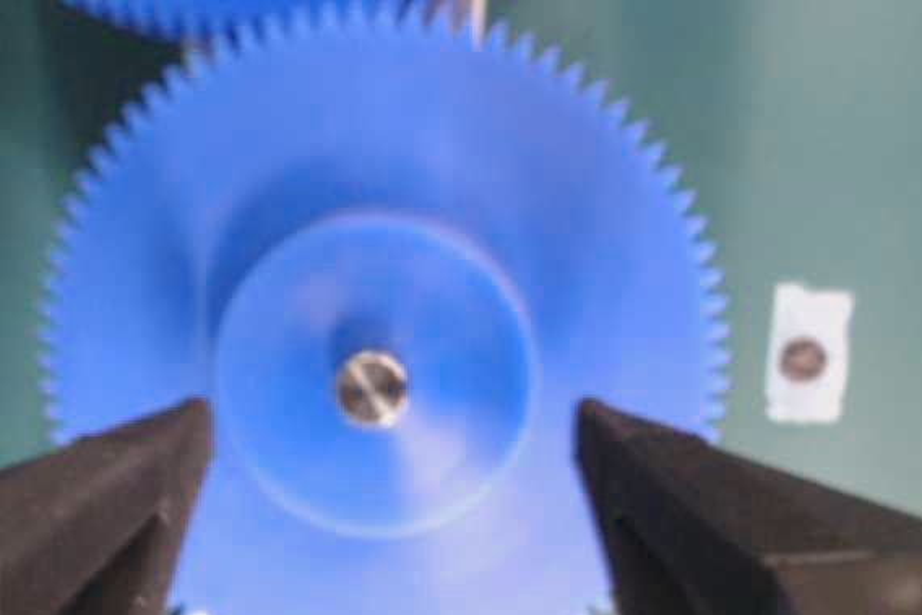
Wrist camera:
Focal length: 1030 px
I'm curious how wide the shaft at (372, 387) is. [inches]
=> ~0.4 inches
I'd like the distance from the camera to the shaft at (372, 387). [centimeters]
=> ~15.9 centimeters
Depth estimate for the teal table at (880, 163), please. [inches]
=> ~9.2 inches
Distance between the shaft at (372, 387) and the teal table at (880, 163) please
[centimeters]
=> ~14.3 centimeters
